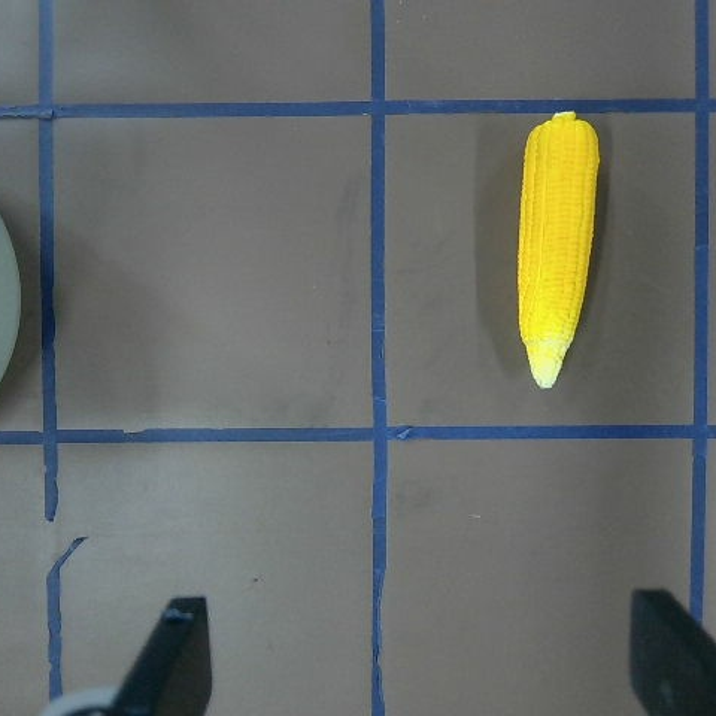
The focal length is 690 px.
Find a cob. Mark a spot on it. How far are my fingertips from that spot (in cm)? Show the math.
Where the fingertips would meet: at (415, 609), depth: about 16.0 cm
Cob: at (561, 157), depth: about 45.9 cm
Ahead = object depth - fingertip depth = 45.9 - 16.0 = 29.9 cm
Right of the fingertips: about 11.9 cm
Down from the fingertips: about -19.2 cm
Distance = sqrt(ahead^2 + right^2 + down^2) = sqrt(29.9^2 + 11.9^2 + (-19.2)^2) = 37.5 cm
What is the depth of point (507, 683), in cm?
52.4
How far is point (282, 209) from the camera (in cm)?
50.7
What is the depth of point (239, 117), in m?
0.504
